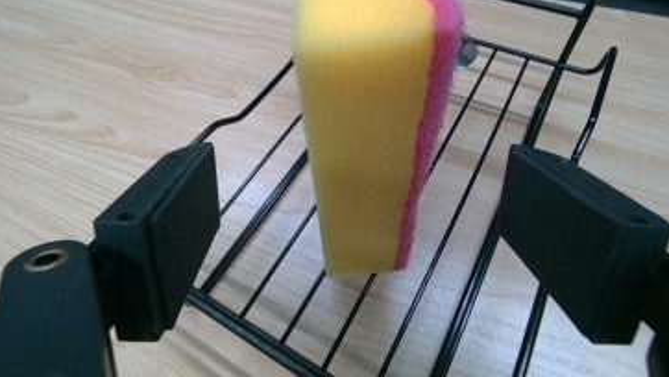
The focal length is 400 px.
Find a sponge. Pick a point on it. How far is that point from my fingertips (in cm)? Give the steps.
Where the fingertips would meet: at (358, 178), depth ≈ 11.2 cm
Sponge: at (377, 6), depth ≈ 7.2 cm
Forward = object depth - fingertip depth = 7.2 - 11.2 = -4.0 cm
Right of the fingertips ≈ 0.0 cm
Down from the fingertips ≈ -3.3 cm
Total distance = √(forward² + right² + down²) = √((-4.0)² + 0.0² + (-3.3)²) = 5.2 cm
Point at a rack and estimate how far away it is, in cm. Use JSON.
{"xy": [379, 326], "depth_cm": 17.4}
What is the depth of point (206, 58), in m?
0.298
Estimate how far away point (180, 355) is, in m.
0.174
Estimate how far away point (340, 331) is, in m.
0.173
